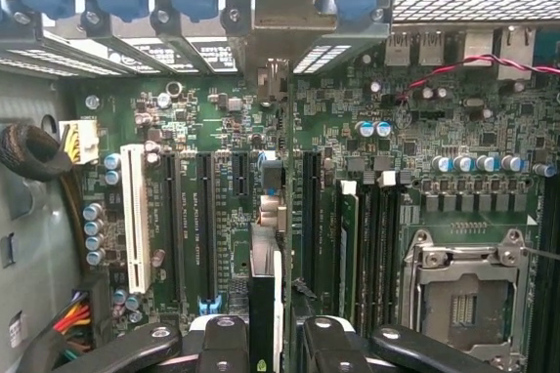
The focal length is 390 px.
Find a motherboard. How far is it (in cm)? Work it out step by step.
Location: (418, 183)
Opposite edges: (82, 172), (542, 219)
Size in pixels = sqrt((542 - 82)^2 + (219 - 172)^2) = 462 px
Physical size ≈ 27.6 cm
Depth = focal length * physical size / size in pixels = 390 * 27.6 / 462 = 23.3 cm
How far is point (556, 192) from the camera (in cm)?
22.5
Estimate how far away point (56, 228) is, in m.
0.214
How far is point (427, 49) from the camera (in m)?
0.201
